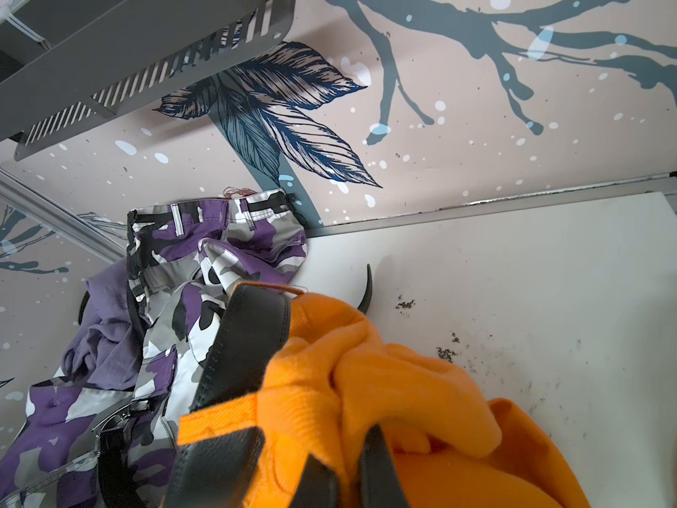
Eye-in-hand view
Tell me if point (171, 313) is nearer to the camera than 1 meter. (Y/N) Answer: Y
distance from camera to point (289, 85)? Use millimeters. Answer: 395 millimeters from the camera.
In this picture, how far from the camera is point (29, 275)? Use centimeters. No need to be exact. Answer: 68 centimeters from the camera.
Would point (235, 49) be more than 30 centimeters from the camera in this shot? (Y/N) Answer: N
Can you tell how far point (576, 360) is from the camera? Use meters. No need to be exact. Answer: Roughly 0.30 meters from the viewpoint.
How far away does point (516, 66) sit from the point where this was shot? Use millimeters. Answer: That's 322 millimeters.
